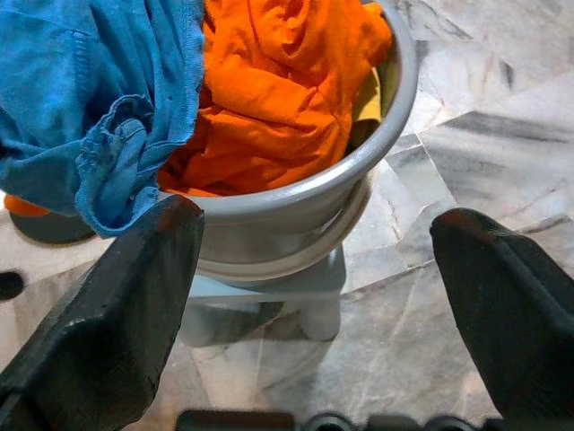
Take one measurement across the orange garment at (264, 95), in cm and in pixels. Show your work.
Real span ≈ 11.8 cm
Edge pixels: (204, 79), (350, 118)
Apparent span = sqrt((350 - 204)^2 + (118 - 79)^2) = 151 px
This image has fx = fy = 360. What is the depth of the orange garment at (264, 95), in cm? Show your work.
Distance = focal length * real span / apparent span = 360 * 11.8 / 151 = 28.1 cm
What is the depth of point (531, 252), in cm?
7.1
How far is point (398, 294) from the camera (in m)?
0.791
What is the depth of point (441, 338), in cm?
74.8
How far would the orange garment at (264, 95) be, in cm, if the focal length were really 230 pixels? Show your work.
Distance = focal length * real span / apparent span = 230 * 11.8 / 151 = 18.0 cm
